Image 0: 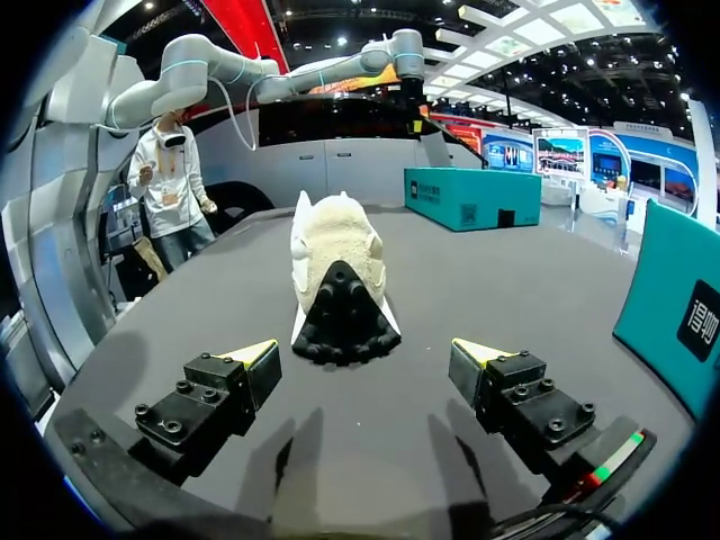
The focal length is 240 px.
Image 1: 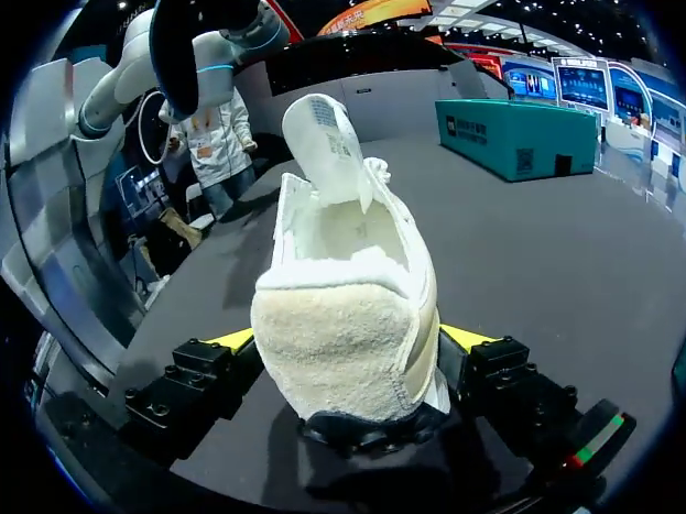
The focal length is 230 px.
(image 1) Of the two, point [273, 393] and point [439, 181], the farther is point [439, 181].
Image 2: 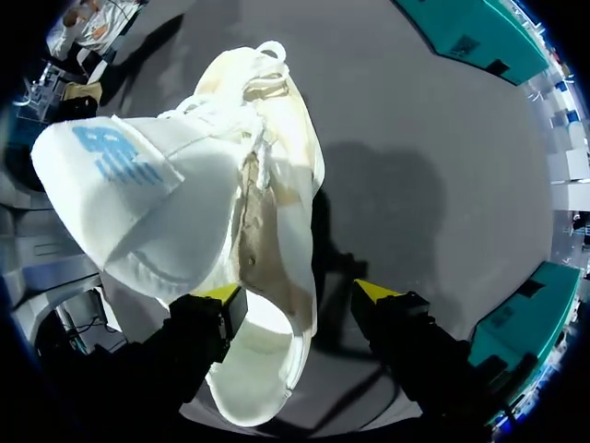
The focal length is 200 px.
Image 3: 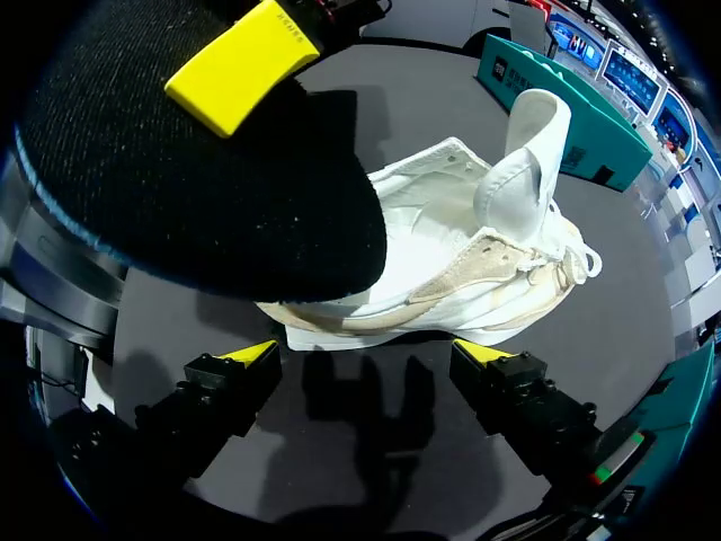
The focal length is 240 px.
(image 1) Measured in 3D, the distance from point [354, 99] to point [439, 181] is 7 feet.
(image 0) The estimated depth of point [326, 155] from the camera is 8 feet.
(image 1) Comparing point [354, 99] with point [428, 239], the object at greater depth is point [354, 99].
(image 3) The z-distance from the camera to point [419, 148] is 1 foot.
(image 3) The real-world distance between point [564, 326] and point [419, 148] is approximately 1 foot.
